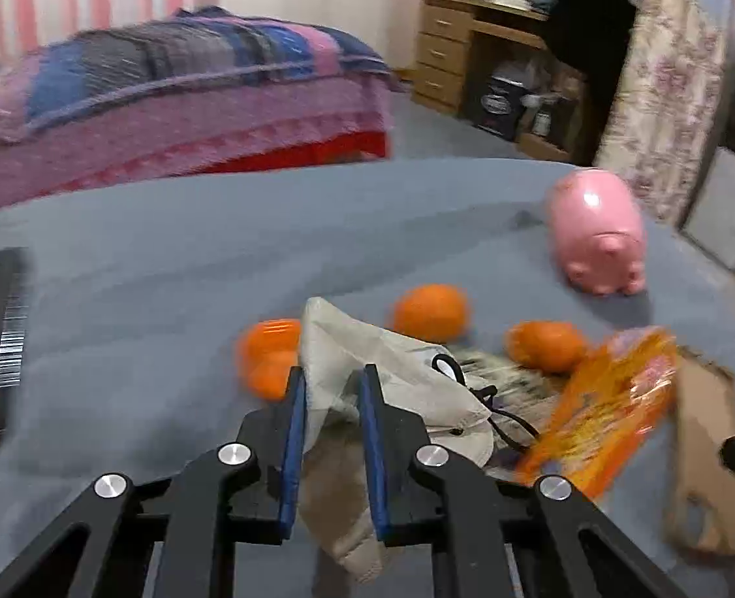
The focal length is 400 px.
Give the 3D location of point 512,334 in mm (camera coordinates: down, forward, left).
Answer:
(20, 213, -80)

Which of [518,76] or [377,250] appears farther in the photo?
[518,76]

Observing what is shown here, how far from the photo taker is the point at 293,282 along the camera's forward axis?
232 mm

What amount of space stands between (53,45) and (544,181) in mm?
2669

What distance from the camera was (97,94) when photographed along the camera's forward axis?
682 millimetres

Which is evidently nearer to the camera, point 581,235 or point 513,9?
point 581,235

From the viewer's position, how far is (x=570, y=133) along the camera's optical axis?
1.693 m

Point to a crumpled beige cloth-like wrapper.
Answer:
(384,374)

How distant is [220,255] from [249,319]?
0.188 feet

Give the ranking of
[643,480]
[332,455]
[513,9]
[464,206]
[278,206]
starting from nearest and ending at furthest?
[332,455] → [643,480] → [278,206] → [464,206] → [513,9]

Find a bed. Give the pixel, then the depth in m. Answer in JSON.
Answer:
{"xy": [71, 93], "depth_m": 0.651}

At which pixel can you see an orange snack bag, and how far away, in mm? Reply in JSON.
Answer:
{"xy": [603, 413], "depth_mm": 170}

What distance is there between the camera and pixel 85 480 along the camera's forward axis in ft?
0.434

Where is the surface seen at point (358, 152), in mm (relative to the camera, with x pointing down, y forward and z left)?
(-466, 1231, 25)

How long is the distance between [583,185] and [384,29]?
289.8cm

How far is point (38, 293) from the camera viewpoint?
0.200 metres

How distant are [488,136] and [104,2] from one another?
2603mm

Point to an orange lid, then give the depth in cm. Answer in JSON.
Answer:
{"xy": [267, 344], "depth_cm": 19.2}

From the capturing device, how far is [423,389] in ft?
0.469

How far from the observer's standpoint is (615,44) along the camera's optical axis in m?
1.118

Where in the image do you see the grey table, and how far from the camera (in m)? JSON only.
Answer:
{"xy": [123, 289], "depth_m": 0.213}

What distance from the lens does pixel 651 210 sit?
1.242m
